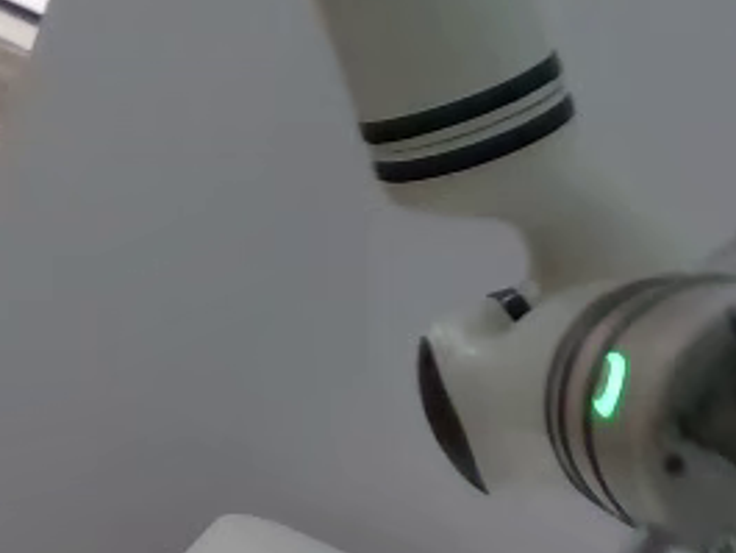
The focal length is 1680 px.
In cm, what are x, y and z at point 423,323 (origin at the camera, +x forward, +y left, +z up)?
(74.7, -2.5, -2.1)

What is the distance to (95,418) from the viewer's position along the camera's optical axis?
0.777m

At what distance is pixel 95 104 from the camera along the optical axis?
75.5 centimetres

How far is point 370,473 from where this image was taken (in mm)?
762

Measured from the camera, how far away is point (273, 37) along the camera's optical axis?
73.8 cm

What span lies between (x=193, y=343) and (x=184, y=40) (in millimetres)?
134

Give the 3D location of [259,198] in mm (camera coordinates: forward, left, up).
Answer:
(749, 48, 34)

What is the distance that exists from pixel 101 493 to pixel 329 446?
0.109 meters

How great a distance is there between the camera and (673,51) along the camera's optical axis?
2.333 feet

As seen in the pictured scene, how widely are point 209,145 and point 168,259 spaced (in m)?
0.055

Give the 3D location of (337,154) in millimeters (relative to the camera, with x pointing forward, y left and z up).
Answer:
(741, 13, 53)

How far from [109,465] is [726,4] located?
34.4cm

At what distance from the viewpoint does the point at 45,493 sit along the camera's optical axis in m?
0.786

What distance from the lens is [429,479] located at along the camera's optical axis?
757 mm

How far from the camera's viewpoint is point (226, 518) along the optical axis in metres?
0.726

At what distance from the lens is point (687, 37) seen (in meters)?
0.709
